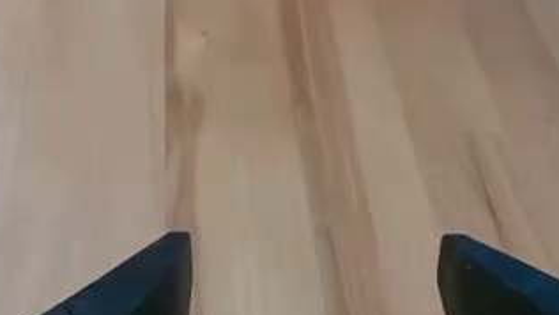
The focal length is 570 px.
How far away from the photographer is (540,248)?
0.691 ft

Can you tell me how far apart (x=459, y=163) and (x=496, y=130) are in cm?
3.1

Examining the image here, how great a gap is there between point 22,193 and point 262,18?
0.12 m

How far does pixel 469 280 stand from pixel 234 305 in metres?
0.09

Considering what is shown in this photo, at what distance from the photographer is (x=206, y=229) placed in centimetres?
17.7

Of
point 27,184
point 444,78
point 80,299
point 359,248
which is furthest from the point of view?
point 444,78

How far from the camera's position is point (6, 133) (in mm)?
176

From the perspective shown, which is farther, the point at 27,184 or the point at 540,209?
the point at 540,209

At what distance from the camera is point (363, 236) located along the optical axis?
19.2 cm

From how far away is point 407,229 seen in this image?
0.20 meters

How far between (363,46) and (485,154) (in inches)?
2.68

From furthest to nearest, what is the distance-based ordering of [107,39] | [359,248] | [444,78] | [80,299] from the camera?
[444,78], [107,39], [359,248], [80,299]

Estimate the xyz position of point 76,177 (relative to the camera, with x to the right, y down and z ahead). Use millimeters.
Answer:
(-62, 6, 174)

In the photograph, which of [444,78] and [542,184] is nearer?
[542,184]

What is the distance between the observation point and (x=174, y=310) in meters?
0.09

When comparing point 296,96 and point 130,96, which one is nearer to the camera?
point 130,96

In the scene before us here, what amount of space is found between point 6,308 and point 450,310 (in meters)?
0.11

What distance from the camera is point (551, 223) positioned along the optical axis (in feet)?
0.72

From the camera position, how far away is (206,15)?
233 mm

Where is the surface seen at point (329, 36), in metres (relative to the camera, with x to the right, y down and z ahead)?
(0.021, -0.052, 0.247)

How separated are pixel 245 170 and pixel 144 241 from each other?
4.3 centimetres

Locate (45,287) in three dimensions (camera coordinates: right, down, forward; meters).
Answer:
(-0.064, 0.035, 0.152)

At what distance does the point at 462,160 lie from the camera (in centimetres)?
22.6
